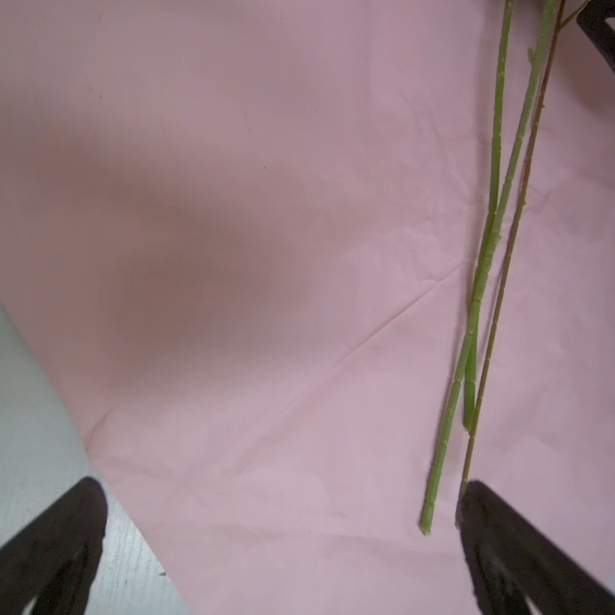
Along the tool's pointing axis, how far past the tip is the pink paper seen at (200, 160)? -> Roughly 142 mm ahead of the tips.
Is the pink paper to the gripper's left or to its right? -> I'd say left.
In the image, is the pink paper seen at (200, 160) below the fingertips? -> No.
